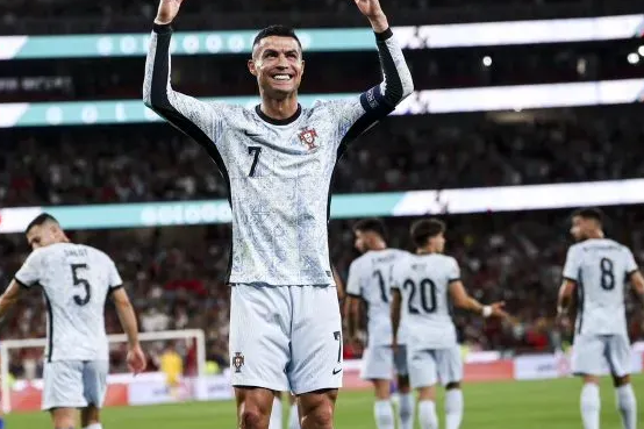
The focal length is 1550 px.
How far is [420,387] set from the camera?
15.7m

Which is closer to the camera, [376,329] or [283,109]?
[283,109]

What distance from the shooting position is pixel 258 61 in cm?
727

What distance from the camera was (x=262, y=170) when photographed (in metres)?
7.21

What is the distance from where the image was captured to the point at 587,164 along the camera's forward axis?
51641mm

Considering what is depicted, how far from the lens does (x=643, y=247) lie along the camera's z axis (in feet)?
166

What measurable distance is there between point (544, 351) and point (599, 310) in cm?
2724

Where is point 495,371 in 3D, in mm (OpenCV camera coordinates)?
(4397, 3972, 39393)

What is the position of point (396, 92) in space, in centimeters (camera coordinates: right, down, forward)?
(36, -58, 739)

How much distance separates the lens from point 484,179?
50.4 m

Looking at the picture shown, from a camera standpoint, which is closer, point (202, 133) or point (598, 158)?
point (202, 133)

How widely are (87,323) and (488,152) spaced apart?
132 feet

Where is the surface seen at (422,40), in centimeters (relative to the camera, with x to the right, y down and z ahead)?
(320, -556, 4948)

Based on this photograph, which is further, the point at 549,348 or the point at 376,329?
the point at 549,348

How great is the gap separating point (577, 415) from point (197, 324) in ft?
74.7

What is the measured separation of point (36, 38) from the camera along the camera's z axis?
46554 millimetres

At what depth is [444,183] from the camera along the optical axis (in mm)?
50395

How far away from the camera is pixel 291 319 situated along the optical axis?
7110 millimetres

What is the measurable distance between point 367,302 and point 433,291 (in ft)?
2.51

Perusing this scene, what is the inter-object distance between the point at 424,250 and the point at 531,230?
37.0 m

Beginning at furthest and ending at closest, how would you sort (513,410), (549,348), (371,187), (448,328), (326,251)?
(371,187)
(549,348)
(513,410)
(448,328)
(326,251)

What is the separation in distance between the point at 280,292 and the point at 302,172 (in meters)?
0.58

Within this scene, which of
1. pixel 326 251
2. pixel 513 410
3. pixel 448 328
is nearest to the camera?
pixel 326 251
